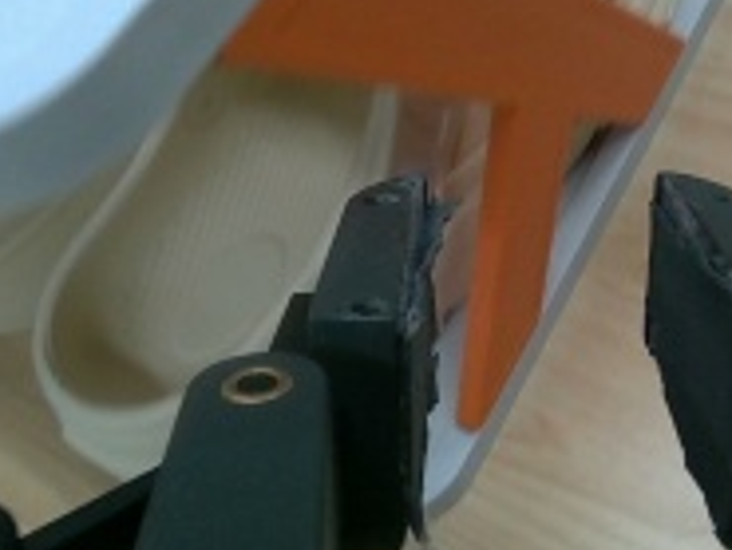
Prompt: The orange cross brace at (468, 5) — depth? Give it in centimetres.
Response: The range from the camera to the orange cross brace at (468, 5) is 15.2 cm.

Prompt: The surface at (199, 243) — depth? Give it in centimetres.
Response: The range from the camera to the surface at (199, 243) is 25.0 cm.

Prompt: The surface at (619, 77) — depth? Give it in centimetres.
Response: The range from the camera to the surface at (619, 77) is 22.6 cm.

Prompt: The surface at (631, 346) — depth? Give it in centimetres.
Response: The range from the camera to the surface at (631, 346) is 23.8 cm.

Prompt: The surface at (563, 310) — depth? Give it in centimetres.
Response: The range from the camera to the surface at (563, 310) is 25.0 cm.

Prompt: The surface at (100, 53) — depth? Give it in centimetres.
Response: The range from the camera to the surface at (100, 53) is 9.1 cm.

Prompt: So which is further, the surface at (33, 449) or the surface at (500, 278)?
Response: In this photo, of the surface at (33, 449) and the surface at (500, 278), the more distant one is the surface at (33, 449).

